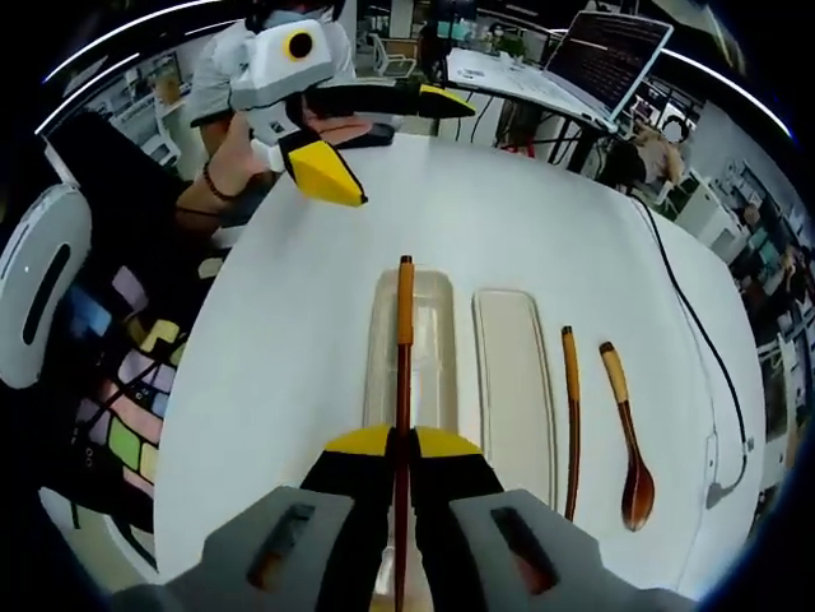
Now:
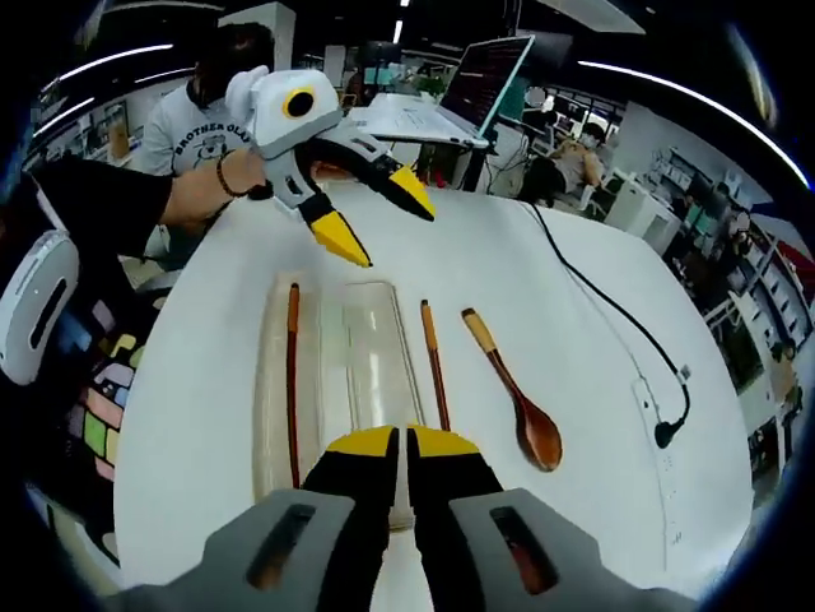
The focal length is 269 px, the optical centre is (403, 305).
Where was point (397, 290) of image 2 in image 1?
[538, 307]
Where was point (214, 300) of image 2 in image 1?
[283, 292]
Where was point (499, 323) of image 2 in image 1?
[630, 363]
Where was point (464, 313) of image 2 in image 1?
[602, 348]
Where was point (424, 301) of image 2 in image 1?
[567, 328]
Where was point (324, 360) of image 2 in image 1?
[451, 407]
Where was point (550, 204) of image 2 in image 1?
[629, 192]
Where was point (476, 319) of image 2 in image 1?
[614, 358]
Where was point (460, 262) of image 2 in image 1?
[595, 273]
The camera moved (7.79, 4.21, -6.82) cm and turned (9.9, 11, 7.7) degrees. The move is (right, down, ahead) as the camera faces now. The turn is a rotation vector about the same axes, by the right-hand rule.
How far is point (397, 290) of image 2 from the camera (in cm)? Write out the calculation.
Same point in image 1: (538, 307)
Lens distortion: too large to triangulate
Depth by eye ≈ 28.6 cm
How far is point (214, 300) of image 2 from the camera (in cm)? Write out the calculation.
Same point in image 1: (283, 292)
Lens distortion: too large to triangulate
Depth by eye ≈ 24.0 cm
